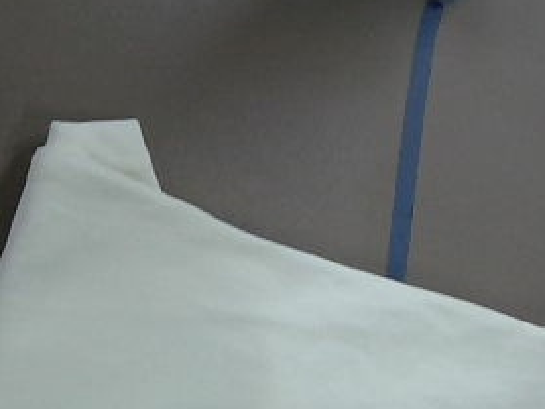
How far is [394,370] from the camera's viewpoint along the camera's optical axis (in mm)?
350

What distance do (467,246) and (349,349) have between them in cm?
7.8

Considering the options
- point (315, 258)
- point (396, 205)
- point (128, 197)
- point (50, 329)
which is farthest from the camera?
point (396, 205)

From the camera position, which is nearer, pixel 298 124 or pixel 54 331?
pixel 54 331

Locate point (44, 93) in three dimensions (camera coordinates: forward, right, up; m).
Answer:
(0.304, -0.076, 0.037)

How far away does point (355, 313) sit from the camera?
0.346 m

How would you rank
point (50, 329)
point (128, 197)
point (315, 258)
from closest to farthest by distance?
point (50, 329) < point (128, 197) < point (315, 258)

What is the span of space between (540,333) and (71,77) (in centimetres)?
22.4

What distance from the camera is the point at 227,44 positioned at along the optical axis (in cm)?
34.7

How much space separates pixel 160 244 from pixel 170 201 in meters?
0.016

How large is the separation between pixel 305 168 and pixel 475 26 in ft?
0.414

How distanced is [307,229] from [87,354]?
9.9 centimetres

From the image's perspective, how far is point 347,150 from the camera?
1.195ft

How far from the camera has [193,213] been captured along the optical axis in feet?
1.053

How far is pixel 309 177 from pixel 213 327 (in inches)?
2.87

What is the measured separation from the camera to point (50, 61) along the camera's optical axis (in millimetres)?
308

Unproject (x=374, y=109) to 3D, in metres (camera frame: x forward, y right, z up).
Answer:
(0.377, 0.042, 0.039)

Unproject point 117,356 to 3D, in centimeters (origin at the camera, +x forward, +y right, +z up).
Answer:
(29.4, -5.0, -4.9)

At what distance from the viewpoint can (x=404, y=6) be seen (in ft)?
1.312

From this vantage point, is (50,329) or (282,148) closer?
(50,329)

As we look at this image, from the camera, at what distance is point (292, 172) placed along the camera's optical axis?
0.348 meters

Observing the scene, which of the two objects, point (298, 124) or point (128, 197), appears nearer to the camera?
point (128, 197)

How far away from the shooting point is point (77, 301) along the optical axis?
0.956 ft
